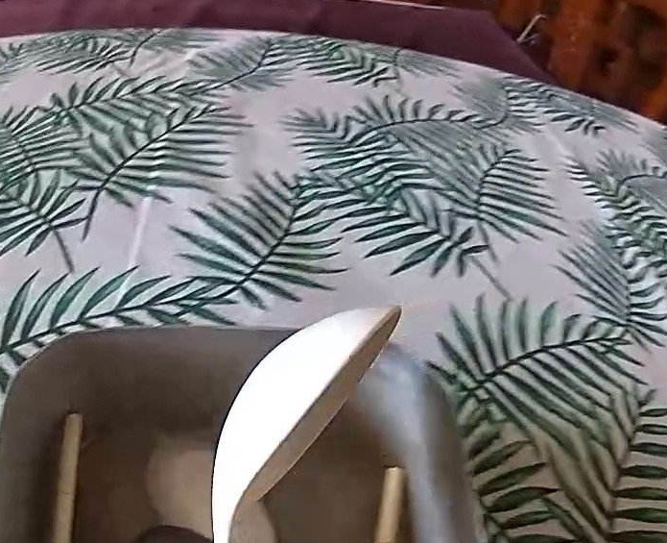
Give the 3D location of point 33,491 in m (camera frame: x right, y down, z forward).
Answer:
(-0.082, 0.058, 0.138)

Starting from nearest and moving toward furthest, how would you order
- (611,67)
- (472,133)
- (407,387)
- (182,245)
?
(407,387) → (182,245) → (472,133) → (611,67)

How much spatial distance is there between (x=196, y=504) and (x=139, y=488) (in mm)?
20

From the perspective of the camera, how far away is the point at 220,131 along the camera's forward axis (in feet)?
1.147

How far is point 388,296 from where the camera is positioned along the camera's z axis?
268 millimetres

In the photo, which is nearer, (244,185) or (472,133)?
(244,185)

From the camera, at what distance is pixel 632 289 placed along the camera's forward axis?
0.326m

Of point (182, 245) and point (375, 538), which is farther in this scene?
point (182, 245)

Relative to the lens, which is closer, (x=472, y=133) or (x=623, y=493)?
(x=623, y=493)

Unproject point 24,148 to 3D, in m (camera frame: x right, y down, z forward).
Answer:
(-0.176, -0.082, 0.312)

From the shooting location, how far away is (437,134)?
40.2 centimetres

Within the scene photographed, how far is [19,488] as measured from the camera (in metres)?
0.130

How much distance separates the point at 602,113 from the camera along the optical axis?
0.540 metres

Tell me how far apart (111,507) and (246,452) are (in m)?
0.082

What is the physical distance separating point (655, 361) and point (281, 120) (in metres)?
0.260

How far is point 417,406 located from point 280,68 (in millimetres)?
338

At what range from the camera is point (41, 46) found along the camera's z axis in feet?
1.407

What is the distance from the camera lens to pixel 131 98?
1.212ft

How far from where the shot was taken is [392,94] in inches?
17.19

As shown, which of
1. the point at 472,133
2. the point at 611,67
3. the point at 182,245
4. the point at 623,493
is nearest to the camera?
the point at 623,493

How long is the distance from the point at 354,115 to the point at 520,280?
0.544 feet

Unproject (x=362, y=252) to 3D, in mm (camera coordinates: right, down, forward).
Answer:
(14, -10, 288)

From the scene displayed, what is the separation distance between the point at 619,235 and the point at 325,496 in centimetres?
28.4
